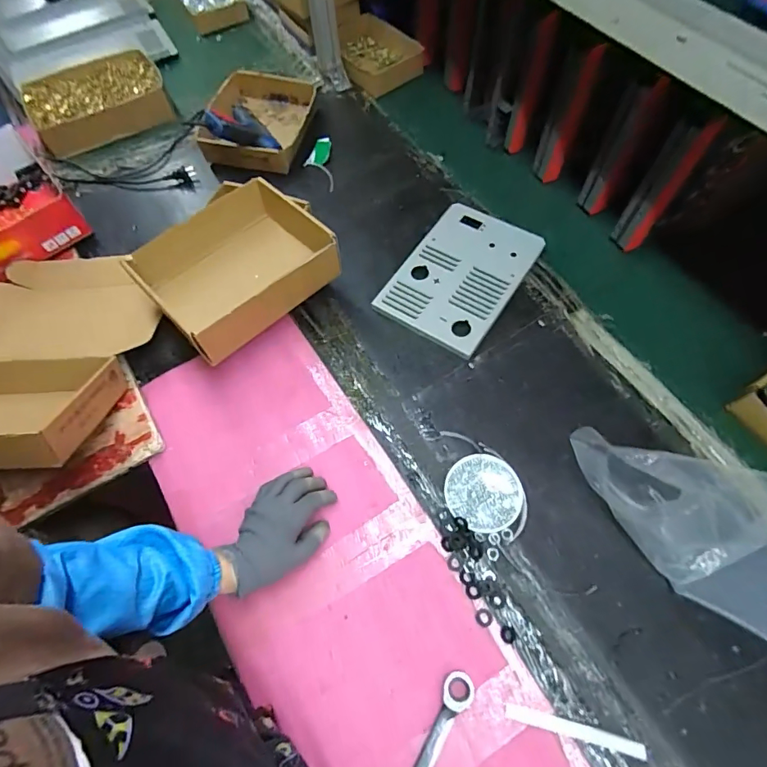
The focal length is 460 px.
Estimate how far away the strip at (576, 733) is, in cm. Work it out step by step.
Opposite edges: (504, 708), (646, 754)
Actual span ≈ 15.6 cm
Span in the image = sqrt((646 - 504)^2 + (754 - 708)^2) = 149 px
Depth = focal length * actual span / span in the image = 460 * 15.6 / 149 = 48.2 cm
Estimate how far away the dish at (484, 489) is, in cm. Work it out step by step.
Opposite edges: (443, 493), (525, 494)
Actual span ≈ 10.6 cm
Span in the image = sqrt((525 - 443)^2 + (494 - 493)^2) = 82 px
Depth = focal length * actual span / span in the image = 460 * 10.6 / 82 = 59.5 cm
